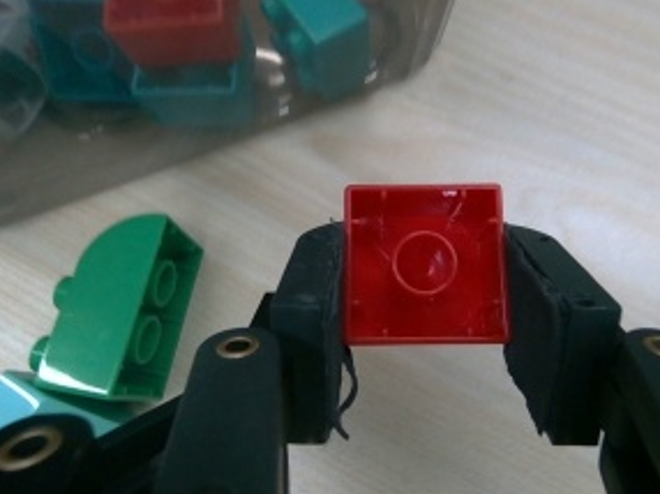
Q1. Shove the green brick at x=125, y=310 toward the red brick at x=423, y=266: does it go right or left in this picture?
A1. right

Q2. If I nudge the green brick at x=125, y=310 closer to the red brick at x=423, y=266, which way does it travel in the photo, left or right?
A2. right

